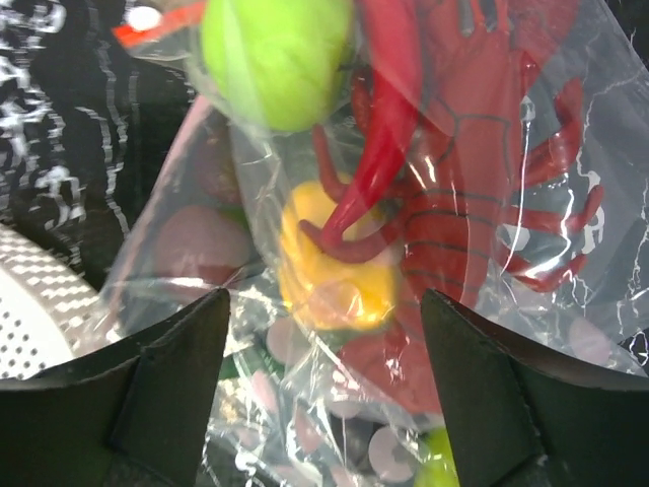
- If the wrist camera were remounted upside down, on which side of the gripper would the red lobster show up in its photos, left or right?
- left
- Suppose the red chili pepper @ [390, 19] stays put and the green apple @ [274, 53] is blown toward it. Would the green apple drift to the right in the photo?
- yes
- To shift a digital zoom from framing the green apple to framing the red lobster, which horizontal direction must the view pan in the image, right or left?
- right
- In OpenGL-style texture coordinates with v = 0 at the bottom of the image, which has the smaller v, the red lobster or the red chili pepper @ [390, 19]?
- the red lobster
